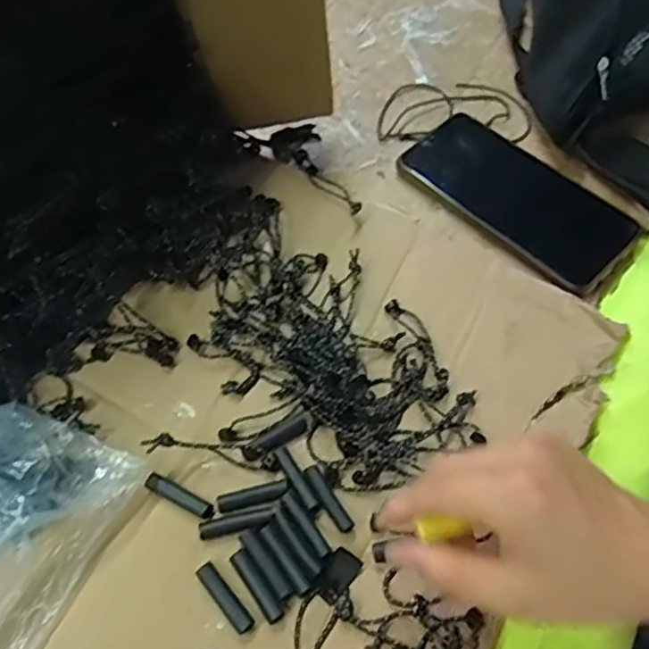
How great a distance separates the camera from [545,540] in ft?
0.787

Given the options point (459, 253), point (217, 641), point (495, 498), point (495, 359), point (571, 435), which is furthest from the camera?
point (459, 253)

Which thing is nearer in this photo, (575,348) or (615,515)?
(615,515)

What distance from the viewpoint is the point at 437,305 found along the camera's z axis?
0.409 m

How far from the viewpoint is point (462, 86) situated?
51.4 centimetres

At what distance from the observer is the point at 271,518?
1.082 feet

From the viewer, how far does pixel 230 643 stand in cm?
30.8

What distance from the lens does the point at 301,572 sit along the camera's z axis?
31.7 centimetres

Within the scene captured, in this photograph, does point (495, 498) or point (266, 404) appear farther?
point (266, 404)

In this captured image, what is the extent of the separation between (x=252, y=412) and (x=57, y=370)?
12.1cm

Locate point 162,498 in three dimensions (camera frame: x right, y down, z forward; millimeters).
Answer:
(-84, 91, 340)

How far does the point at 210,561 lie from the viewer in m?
0.324

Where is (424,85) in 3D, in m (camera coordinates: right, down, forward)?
(0.081, -0.193, 0.517)

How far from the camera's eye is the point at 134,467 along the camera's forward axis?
1.084ft

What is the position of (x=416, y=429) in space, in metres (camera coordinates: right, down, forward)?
(0.052, 0.059, 0.361)

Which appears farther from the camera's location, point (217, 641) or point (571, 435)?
point (571, 435)

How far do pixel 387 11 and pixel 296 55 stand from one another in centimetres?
18.4

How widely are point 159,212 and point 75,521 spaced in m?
0.183

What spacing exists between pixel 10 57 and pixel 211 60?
0.391ft

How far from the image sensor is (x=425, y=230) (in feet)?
1.443

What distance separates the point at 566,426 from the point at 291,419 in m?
0.154

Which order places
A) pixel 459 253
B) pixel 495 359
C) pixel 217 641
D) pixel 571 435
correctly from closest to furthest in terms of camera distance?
1. pixel 217 641
2. pixel 571 435
3. pixel 495 359
4. pixel 459 253

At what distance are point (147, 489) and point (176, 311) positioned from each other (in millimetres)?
112
